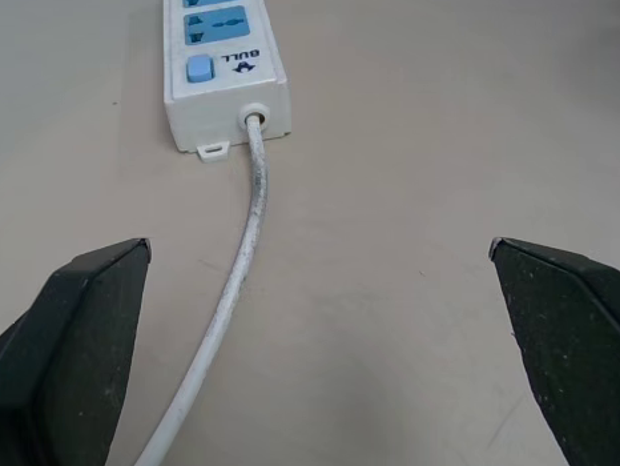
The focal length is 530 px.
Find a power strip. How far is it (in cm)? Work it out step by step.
Location: (224, 73)
Edge pixels: (165, 60), (274, 41)
Size in pixels = sqrt((274 - 165)^2 + (60 - 41)^2) = 111 px
Real size: about 5.2 cm
Depth = focal length * real size / size in pixels = 530 * 5.2 / 111 = 24.8 cm
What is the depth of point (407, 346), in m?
0.177
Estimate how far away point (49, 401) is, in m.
0.062
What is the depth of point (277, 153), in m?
0.246
